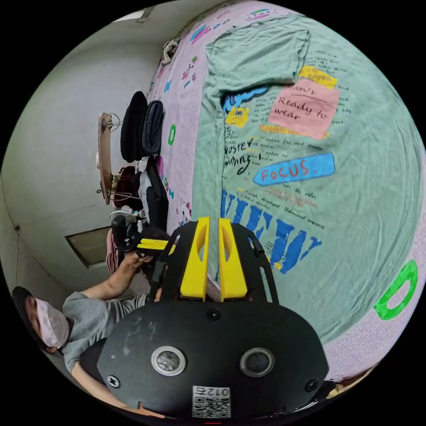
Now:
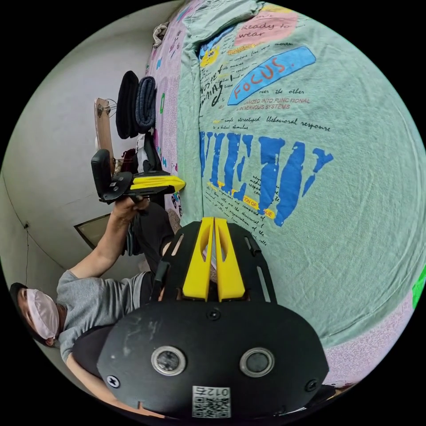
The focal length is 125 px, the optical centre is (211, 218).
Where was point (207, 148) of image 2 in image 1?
[229, 206]
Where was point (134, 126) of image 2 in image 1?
[140, 151]
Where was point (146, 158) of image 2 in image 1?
[150, 184]
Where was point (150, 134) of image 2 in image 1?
[153, 158]
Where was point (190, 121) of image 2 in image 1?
[210, 173]
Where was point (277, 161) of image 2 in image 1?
[286, 237]
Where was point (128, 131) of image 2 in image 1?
[133, 155]
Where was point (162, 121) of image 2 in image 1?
[170, 153]
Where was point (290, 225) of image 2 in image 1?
[290, 274]
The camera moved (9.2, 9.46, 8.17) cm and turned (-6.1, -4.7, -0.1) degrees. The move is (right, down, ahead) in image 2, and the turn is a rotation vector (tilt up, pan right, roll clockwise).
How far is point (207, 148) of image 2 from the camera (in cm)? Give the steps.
In image 1: (229, 206)
Lens distortion: too large to triangulate
Estimated depth: about 26.9 cm
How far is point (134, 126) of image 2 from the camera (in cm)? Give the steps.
In image 1: (140, 151)
Lens distortion: too large to triangulate
Estimated depth: about 66.5 cm
